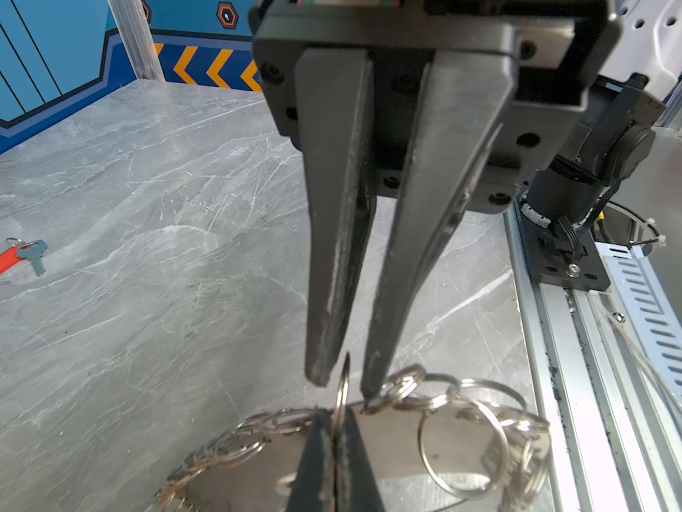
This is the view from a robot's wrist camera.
1. How far do the fingertips need to slide left or right to match up with the key located at (34,249)?
Left: 31.3cm.
2. Question for the scene: gripper goes 20cm ahead in its facing direction — is the key located at (34,249) still beyond it? Answer yes or no.
Yes.
